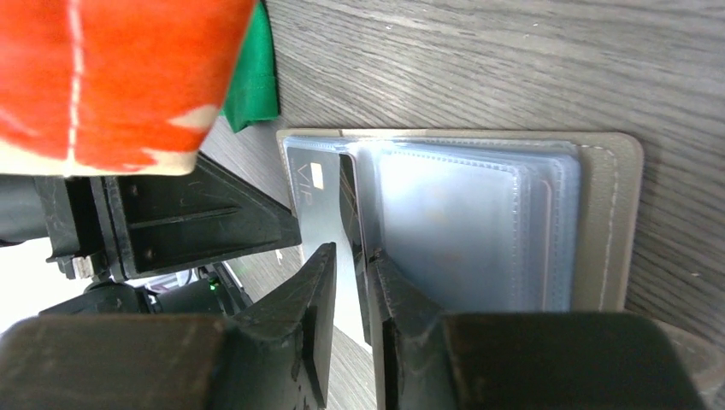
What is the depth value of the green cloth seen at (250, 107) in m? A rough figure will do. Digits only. 0.19
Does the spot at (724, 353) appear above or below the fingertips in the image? below
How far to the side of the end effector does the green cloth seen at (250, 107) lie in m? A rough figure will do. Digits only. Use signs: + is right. -0.05
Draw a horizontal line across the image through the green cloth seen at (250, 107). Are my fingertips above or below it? below
